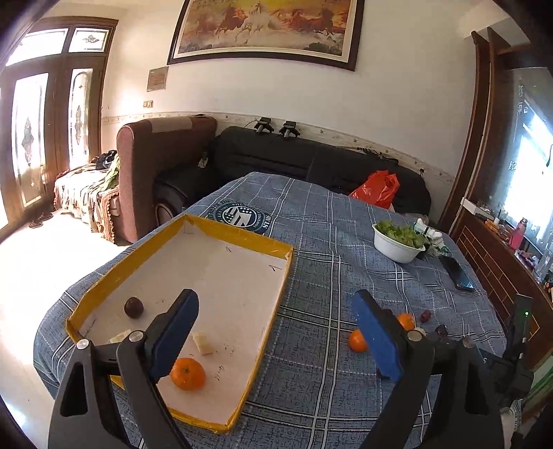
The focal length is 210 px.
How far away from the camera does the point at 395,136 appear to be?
4.800 ft

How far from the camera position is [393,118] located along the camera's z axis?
1397mm

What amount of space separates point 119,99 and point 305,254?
311.8cm

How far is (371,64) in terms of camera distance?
47.91 inches

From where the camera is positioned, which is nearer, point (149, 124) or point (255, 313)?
point (255, 313)

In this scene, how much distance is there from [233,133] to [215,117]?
0.398m

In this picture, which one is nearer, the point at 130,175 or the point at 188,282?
the point at 188,282

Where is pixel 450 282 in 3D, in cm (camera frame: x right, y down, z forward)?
(46.2, 13.0, 41.0)

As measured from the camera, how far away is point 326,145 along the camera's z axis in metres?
1.564

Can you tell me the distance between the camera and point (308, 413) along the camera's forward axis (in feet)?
0.551

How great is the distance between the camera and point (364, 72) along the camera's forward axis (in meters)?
1.271

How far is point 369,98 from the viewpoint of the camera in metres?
1.378

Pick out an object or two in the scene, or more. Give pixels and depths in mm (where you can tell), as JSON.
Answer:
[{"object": "pale chunk", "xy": [203, 343], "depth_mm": 205}, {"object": "yellow-rimmed tray", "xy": [274, 302]}, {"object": "dark plum", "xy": [133, 307], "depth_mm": 215}]

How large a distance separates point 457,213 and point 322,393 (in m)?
1.781

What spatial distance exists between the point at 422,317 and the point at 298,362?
0.252m

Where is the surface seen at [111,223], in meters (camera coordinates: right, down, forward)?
(-1.255, -0.072, 1.270)

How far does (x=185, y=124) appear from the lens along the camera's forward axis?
1343 mm

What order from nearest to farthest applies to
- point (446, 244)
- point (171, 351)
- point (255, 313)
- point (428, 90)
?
point (171, 351) < point (255, 313) < point (446, 244) < point (428, 90)
